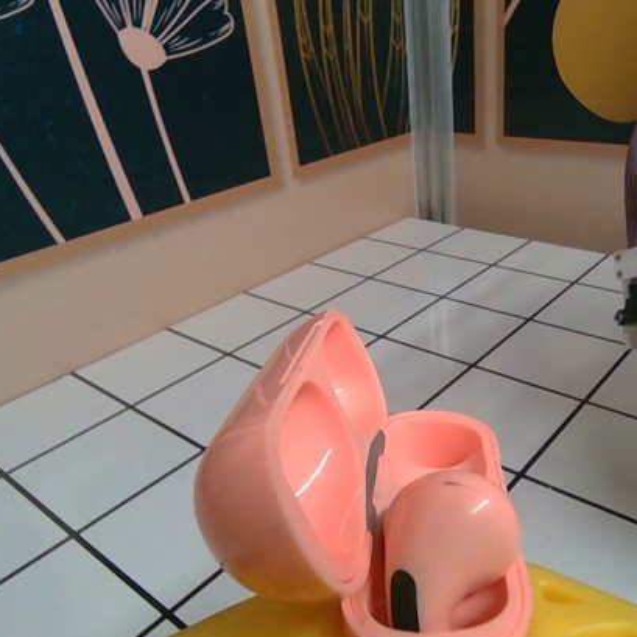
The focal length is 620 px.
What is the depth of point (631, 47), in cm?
66.7
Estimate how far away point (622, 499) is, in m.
0.377
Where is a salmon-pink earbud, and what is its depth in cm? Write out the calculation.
Location: (450, 525)
Endpoints: (385, 551), (517, 551)
Size in the image = 517 − 385 = 132 px
Physical size ≈ 1.5 cm
Distance = focal length × physical size ÷ size in the image = 620 × 1.5 ÷ 132 = 7.0 cm
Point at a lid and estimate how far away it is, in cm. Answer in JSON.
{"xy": [267, 506], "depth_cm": 5.6}
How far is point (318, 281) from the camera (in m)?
0.699
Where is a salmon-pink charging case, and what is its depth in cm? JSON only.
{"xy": [301, 474], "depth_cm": 6.8}
